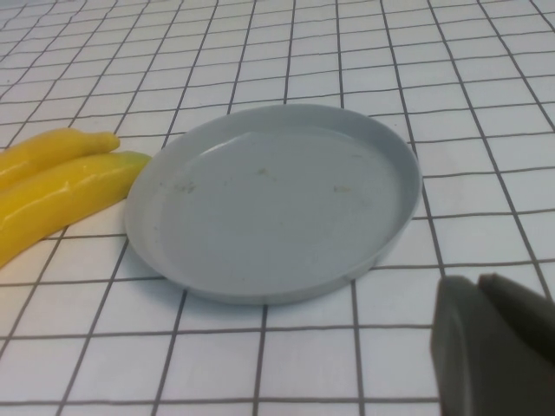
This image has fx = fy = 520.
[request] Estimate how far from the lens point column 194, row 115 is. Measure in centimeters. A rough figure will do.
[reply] Depth: 44cm.
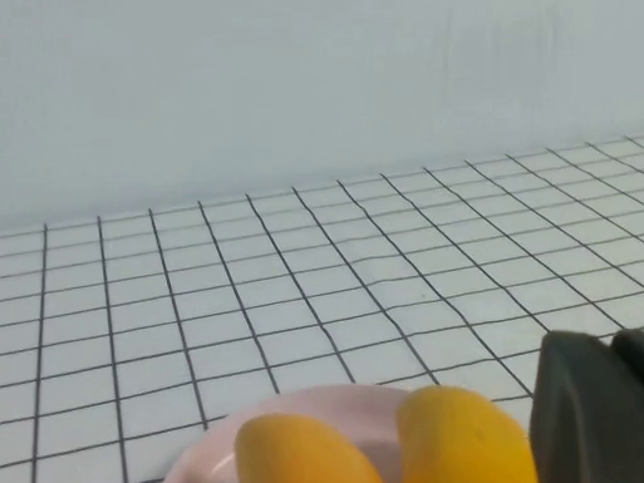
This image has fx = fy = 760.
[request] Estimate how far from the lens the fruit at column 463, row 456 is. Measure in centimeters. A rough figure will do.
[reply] Depth: 33cm.
